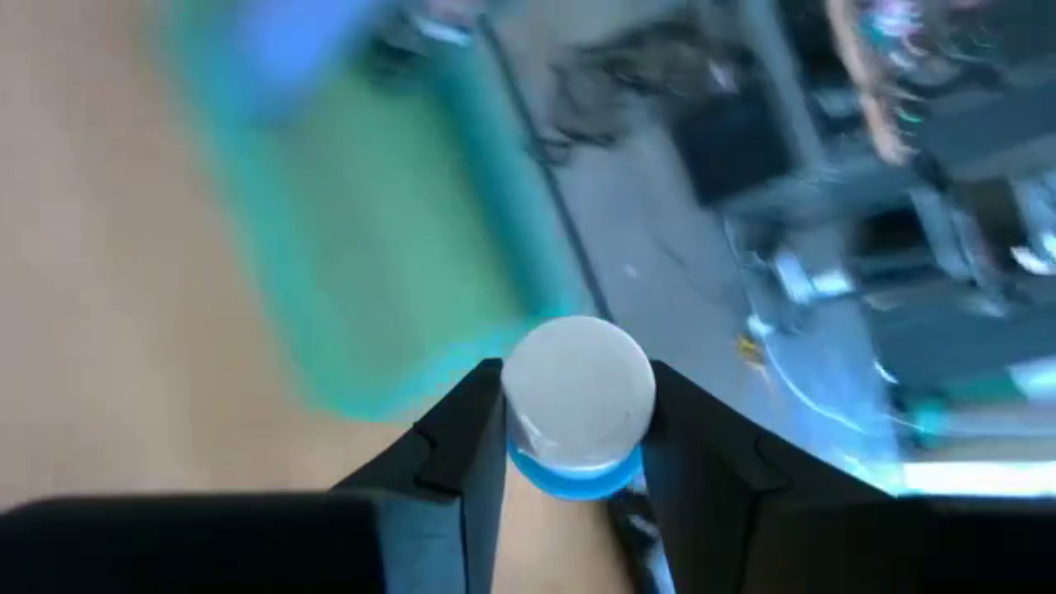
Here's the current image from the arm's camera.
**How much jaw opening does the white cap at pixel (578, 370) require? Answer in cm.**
about 2.5 cm

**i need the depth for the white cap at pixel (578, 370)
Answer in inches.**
about 3.6 in

